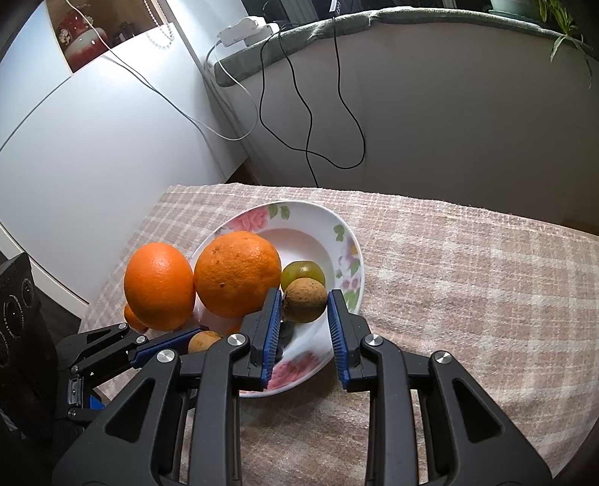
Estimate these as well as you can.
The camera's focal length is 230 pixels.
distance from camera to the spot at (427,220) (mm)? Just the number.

195

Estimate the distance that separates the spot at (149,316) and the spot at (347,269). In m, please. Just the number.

0.153

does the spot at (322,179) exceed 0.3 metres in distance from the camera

yes

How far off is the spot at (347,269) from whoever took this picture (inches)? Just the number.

6.4

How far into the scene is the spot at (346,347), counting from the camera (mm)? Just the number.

75

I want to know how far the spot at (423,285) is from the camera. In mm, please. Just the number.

162

